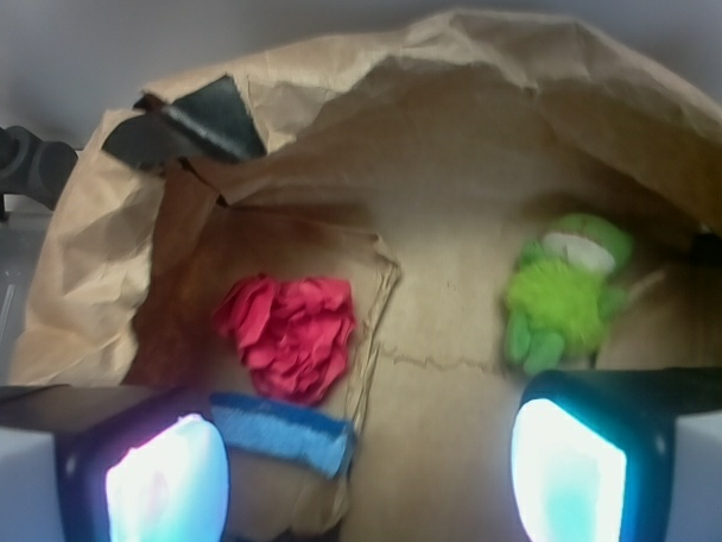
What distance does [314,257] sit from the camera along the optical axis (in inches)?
7.82

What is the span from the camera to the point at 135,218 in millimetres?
98

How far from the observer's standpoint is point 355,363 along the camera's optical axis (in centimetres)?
18.6

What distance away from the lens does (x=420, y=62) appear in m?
0.11

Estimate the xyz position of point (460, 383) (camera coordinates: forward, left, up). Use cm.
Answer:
(18.5, -4.7, -5.3)

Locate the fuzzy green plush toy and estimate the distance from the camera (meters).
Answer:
(559, 296), 0.163 meters

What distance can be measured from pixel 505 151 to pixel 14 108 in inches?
10.74

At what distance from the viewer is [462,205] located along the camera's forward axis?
19.6 cm

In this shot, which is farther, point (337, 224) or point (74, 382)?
point (337, 224)

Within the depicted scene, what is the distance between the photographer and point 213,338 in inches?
7.62

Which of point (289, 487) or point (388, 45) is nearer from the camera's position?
point (388, 45)

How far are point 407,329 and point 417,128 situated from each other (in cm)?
9.2

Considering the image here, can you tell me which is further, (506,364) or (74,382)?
(506,364)

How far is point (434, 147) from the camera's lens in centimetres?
17.0

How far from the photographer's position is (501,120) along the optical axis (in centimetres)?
14.8

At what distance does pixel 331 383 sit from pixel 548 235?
0.12 meters

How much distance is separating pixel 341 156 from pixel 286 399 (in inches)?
4.34

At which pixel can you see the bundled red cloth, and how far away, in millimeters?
(291, 333), 166 millimeters

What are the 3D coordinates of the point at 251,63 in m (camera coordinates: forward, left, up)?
(0.106, 0.031, 0.058)
